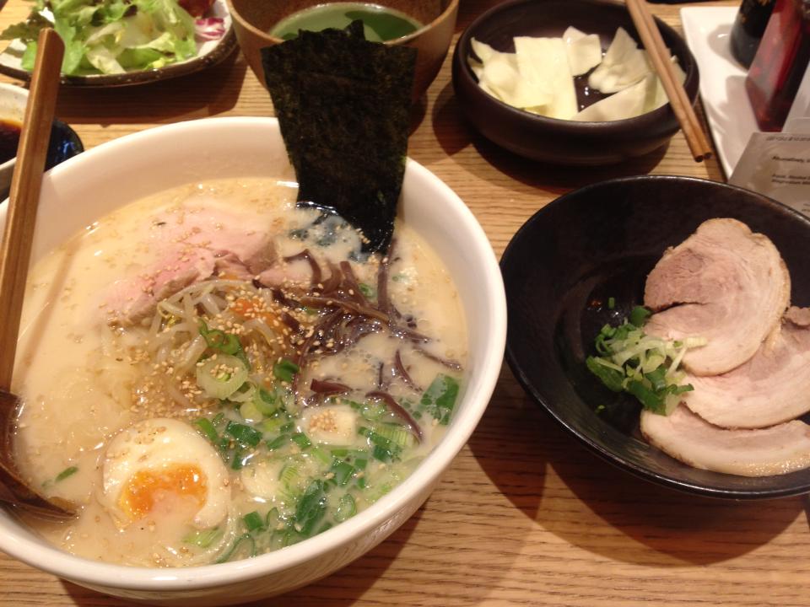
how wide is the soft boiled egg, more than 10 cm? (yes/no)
No.
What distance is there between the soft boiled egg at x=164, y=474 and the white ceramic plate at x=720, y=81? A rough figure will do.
39 cm.
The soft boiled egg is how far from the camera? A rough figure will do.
32 cm.
